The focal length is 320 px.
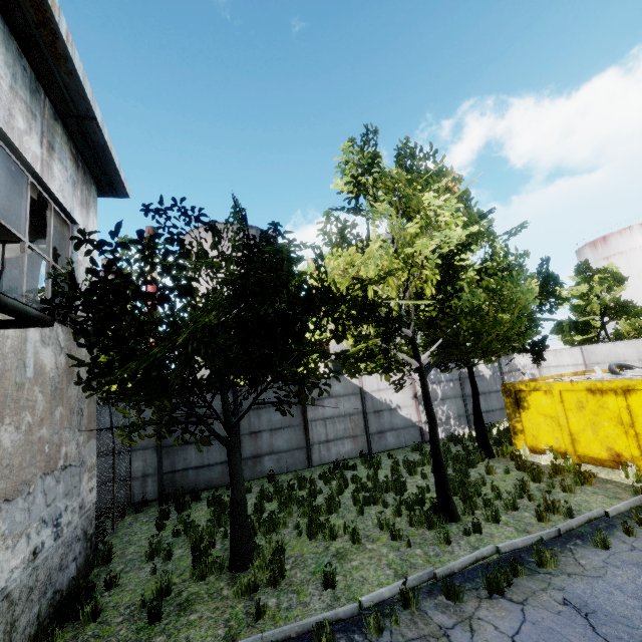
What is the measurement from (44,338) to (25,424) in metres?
1.56

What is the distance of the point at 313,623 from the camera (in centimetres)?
482

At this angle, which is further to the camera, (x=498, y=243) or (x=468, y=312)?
(x=498, y=243)

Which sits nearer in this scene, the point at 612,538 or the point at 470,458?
the point at 612,538

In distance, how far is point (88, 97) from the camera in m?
6.70

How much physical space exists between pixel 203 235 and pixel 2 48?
7959 centimetres

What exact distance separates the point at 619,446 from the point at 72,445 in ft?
46.4

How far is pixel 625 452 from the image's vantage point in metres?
9.18

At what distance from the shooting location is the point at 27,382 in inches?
205

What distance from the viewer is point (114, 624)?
5484mm

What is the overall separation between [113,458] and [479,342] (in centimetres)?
1111

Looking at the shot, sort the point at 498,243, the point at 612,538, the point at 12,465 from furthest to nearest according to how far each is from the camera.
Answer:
the point at 498,243
the point at 612,538
the point at 12,465

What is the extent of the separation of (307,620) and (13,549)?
440cm

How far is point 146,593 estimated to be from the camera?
626cm

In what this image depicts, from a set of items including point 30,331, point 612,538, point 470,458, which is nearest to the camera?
point 30,331

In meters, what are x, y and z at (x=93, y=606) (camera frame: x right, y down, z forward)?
(-4.03, 5.07, 5.70)

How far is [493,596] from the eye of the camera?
5.07m

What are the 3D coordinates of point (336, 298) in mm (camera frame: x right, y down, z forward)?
(275, -400, 5684)

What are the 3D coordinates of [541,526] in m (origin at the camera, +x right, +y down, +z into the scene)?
(4.76, 4.44, 6.95)

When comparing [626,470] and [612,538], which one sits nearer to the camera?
[612,538]

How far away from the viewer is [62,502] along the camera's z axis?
6145 millimetres

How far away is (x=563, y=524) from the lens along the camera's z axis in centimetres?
664

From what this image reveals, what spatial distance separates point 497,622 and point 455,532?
264 cm
